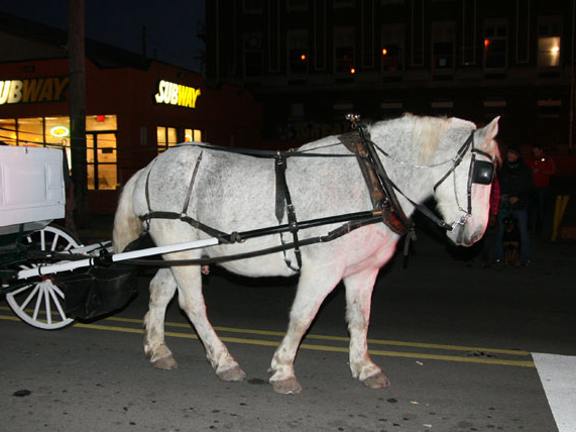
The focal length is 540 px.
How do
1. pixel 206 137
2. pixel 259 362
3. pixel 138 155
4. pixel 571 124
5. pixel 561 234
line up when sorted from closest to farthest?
pixel 259 362, pixel 561 234, pixel 138 155, pixel 206 137, pixel 571 124

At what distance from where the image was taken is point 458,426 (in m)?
3.74

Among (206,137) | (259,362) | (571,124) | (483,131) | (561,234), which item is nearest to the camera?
(483,131)

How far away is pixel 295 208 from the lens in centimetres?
417

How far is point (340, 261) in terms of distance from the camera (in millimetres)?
4108

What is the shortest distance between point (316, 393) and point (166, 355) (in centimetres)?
142

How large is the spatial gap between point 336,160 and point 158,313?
219 cm

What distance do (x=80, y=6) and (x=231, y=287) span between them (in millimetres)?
8121

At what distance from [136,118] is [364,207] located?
52.0 feet

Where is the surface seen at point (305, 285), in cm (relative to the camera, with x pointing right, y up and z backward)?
(13, -52, -412)

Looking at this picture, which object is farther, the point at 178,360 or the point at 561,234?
the point at 561,234

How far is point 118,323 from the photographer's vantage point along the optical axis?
6074 millimetres

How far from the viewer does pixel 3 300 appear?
281 inches

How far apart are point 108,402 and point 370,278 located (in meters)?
2.26

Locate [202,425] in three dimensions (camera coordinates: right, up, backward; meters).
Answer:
(-0.59, -1.44, -3.73)

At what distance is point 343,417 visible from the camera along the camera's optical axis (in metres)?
3.87

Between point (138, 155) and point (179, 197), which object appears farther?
point (138, 155)

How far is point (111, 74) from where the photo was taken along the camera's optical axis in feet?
60.0

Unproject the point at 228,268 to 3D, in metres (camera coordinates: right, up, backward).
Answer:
(-0.50, -0.44, -4.54)

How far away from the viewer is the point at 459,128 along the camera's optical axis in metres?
4.24

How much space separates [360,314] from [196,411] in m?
1.51

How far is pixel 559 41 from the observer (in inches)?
1210

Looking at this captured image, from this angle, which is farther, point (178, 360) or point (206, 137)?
point (206, 137)
